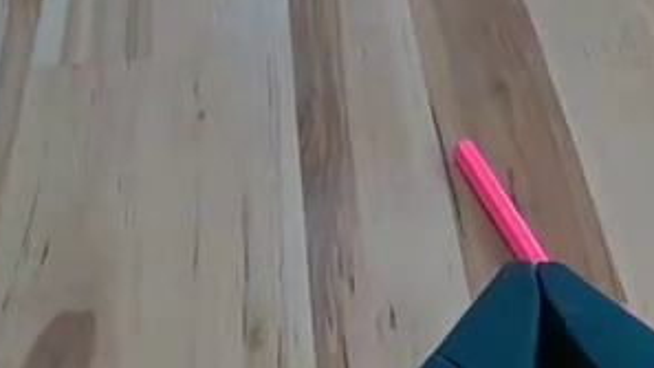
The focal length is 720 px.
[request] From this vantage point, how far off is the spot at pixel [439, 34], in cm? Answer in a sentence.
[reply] In camera coordinates, the spot at pixel [439, 34] has a depth of 25.6cm.
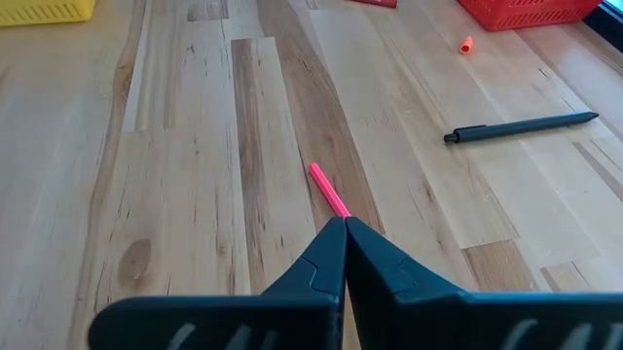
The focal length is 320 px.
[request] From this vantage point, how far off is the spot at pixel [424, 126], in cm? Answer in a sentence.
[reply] In camera coordinates, the spot at pixel [424, 126] has a depth of 26.0cm.
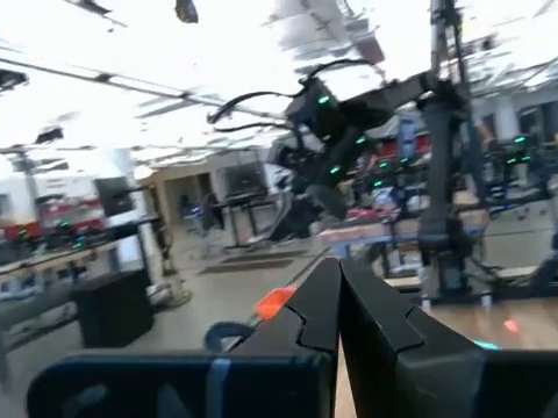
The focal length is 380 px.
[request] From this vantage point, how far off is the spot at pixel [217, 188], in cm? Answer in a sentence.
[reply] In camera coordinates, the spot at pixel [217, 188] has a depth of 512.9cm.
